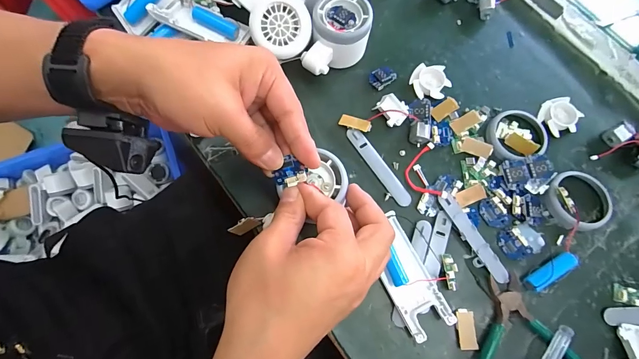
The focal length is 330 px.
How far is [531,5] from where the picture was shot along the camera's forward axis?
38.2 centimetres

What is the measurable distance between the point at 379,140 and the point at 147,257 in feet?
1.16

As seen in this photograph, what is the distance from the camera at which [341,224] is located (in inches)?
8.56

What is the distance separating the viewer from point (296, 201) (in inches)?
9.73

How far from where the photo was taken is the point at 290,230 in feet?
0.75

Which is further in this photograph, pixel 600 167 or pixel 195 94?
pixel 600 167

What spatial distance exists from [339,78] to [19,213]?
3.053ft

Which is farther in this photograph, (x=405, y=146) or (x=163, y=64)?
(x=405, y=146)

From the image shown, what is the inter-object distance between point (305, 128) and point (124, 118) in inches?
5.24

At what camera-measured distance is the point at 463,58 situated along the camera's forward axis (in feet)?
1.21

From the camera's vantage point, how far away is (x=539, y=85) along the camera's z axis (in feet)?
1.18

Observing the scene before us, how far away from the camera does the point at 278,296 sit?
0.626 ft

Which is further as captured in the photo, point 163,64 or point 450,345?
point 450,345

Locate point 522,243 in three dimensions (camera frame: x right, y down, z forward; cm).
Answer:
(18.6, 5.9, 30.0)

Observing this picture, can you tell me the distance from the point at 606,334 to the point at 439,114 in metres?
0.25

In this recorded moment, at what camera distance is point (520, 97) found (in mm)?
356

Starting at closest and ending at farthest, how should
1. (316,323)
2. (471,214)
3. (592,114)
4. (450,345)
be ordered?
(316,323), (450,345), (471,214), (592,114)

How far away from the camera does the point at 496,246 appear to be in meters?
0.31

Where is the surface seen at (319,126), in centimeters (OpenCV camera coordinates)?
(0.0, -5.5, 34.2)

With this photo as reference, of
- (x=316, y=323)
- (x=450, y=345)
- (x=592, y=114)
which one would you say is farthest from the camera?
(x=592, y=114)

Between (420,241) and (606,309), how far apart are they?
176 mm

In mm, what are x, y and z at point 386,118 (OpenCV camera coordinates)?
(69, -63, 336)

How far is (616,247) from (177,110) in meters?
0.40
